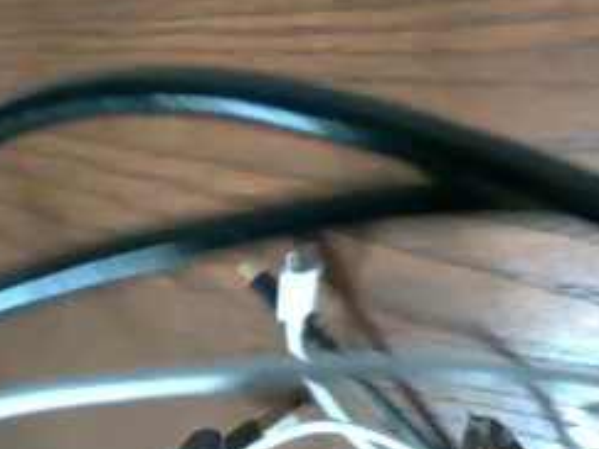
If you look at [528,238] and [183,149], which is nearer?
[528,238]

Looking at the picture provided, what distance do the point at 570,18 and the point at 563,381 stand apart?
0.091 meters

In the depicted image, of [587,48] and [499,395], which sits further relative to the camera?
[499,395]

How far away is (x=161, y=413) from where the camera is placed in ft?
1.015

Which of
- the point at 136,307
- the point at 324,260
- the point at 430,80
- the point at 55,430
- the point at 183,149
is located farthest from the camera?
the point at 55,430

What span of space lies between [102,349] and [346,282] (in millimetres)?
128

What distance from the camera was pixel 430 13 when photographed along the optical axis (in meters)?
0.208

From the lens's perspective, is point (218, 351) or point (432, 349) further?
point (218, 351)

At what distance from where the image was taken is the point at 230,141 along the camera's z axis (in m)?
0.261

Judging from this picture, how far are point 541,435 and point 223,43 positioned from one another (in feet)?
0.493

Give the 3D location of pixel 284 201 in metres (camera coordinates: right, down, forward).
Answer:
(-0.004, -0.007, 0.251)

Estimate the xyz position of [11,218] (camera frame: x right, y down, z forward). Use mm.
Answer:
(-123, -3, 346)

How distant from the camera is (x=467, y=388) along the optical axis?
8.79 inches

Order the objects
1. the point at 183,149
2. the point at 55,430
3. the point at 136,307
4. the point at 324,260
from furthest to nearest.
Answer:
1. the point at 55,430
2. the point at 136,307
3. the point at 183,149
4. the point at 324,260

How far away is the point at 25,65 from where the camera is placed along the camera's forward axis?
0.319 m

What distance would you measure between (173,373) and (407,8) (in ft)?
0.530

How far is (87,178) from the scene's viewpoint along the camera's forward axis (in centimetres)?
31.0

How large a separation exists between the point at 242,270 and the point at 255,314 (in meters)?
0.015

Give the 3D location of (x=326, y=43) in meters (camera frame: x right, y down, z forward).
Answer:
(0.008, -0.052, 0.230)

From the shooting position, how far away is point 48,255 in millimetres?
334

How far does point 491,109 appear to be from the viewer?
20.3 centimetres

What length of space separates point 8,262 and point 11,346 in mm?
41

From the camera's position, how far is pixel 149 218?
292mm
